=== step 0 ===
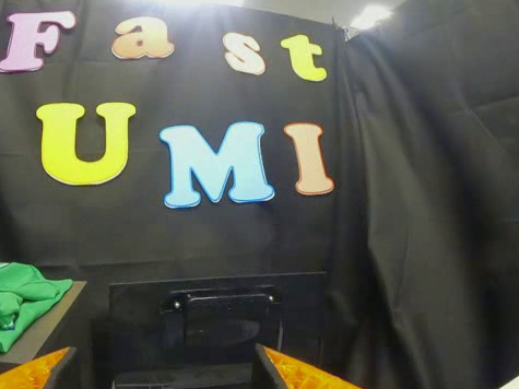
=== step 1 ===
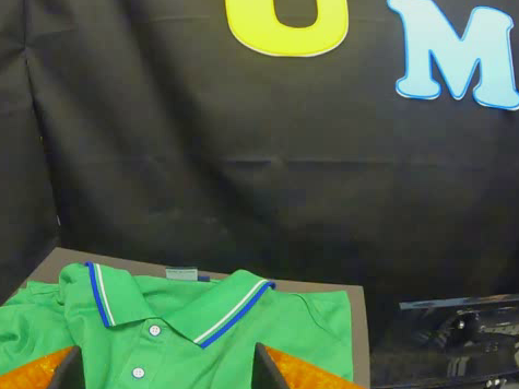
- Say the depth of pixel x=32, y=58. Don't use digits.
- Sixty-eight centimetres
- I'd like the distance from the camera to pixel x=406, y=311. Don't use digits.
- Thirty-six centimetres
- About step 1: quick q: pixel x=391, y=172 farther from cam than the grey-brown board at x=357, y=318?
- Yes
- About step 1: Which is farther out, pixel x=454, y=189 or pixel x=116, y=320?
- Pixel x=454, y=189
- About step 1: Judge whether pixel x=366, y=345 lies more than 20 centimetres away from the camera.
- Yes
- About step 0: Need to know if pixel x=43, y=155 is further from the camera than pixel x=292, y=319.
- Yes
